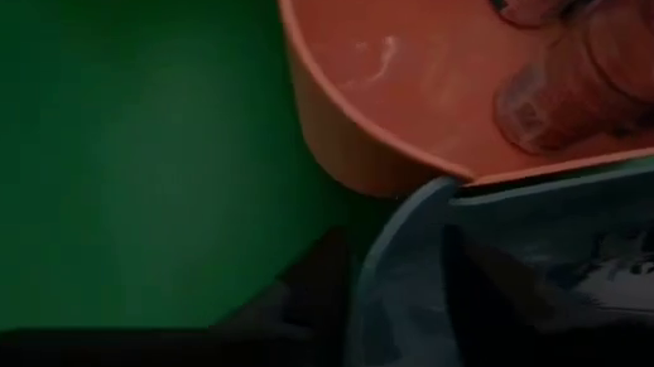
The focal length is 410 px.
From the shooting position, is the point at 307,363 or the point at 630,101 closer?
the point at 307,363

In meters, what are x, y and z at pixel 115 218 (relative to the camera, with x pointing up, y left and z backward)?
(-0.017, 0.101, -0.201)

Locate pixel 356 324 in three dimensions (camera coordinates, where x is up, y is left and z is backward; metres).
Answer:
(-0.032, -0.007, -0.094)

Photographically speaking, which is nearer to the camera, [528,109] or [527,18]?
[528,109]

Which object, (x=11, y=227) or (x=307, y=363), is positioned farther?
(x=11, y=227)

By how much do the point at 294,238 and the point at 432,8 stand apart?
6.53 inches

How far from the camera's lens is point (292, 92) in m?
0.228

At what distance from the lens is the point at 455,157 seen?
22.9 centimetres

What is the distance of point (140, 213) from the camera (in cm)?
20.3

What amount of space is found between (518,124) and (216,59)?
0.171 m

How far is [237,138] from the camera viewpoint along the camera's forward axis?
218 millimetres

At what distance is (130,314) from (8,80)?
132mm

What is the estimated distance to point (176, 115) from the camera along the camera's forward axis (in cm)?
21.6

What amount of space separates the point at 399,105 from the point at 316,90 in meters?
0.137

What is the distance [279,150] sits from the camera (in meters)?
0.219

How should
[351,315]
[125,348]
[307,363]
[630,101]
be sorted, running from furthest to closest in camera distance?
[630,101]
[351,315]
[307,363]
[125,348]

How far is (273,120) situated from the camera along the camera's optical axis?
0.223m

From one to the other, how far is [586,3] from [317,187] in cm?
19.3

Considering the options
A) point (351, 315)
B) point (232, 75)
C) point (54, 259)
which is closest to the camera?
point (351, 315)

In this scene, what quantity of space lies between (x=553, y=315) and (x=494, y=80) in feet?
0.707

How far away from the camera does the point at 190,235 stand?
0.203m

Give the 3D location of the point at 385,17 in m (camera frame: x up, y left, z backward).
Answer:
(0.101, -0.036, -0.245)

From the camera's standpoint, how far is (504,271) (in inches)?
2.95
